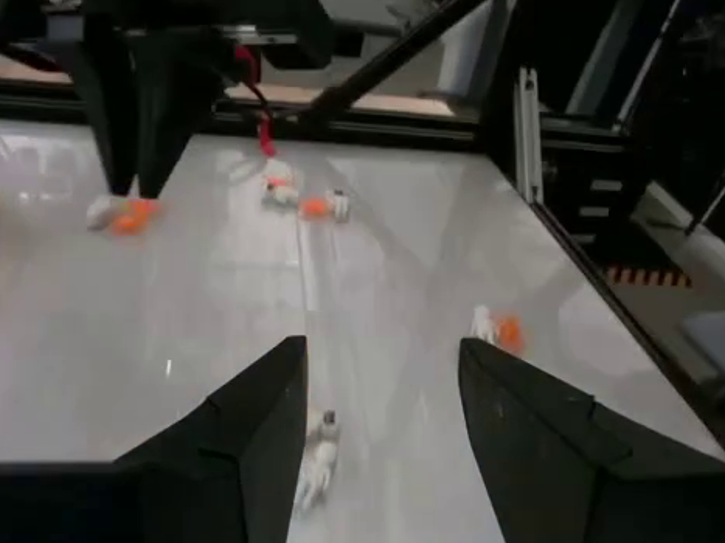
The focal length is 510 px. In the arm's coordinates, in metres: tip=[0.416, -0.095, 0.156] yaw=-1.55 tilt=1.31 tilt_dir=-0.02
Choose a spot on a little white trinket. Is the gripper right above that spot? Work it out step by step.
Little white trinket: pixel (322, 456)
Where the gripper would land: below the image
Error right in the image ≈ 0.003 m
Error up in the image ≈ 0.078 m
Image right, in the arm's axes = (cos(yaw), sin(yaw)) = (cos(-1.55), sin(-1.55)) = (0.021, -1.000)
Image up, in the arm's axes = (-sin(yaw), cos(yaw)) = (1.000, 0.021)
Move = error right · image right + error up · image up = 0.003 · (0.021, -1.000) + 0.078 · (1.000, 0.021) = (0.078, -0.001) m
Target = tip + move = (0.416, -0.095) + (0.078, -0.001) = (0.494, -0.096) m
Length of the move = √(0.078² + (-0.001)²) = 0.078 m
Lined up (within 0.02 m)? 0.078 ≥ 0.02, so no
